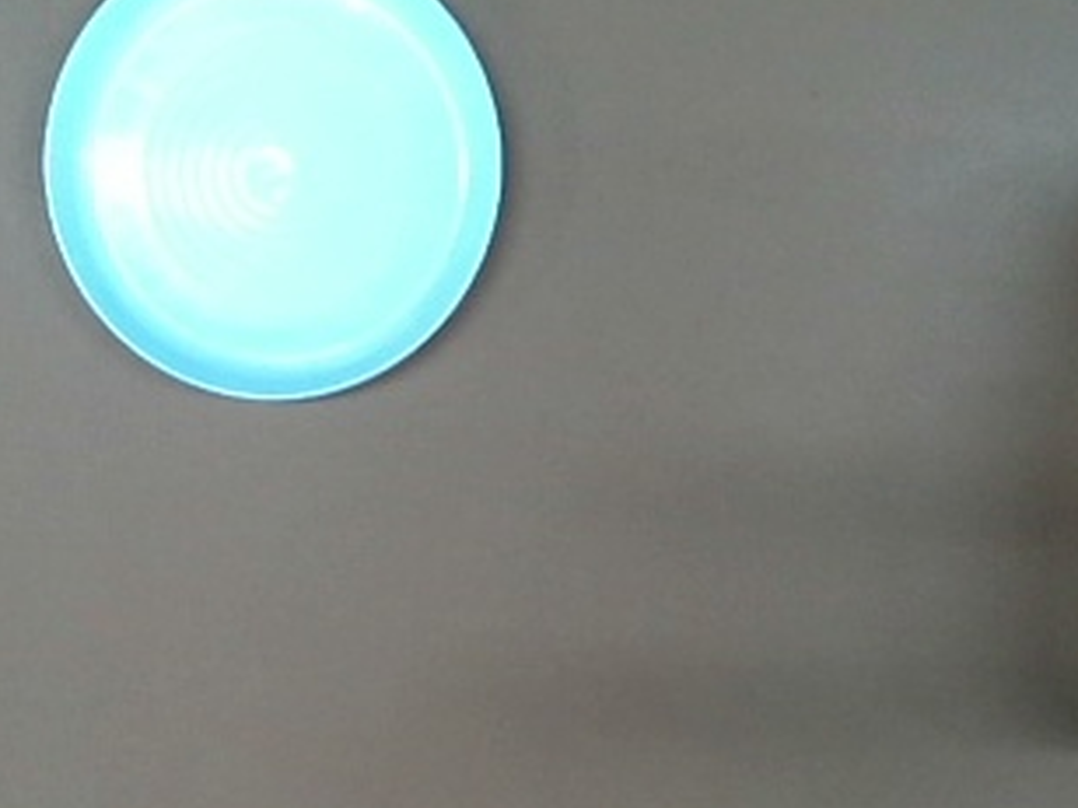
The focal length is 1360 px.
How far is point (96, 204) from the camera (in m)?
0.558
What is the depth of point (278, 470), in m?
0.587
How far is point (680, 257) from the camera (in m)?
0.565
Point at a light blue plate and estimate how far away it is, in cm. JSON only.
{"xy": [278, 117], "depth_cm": 55.4}
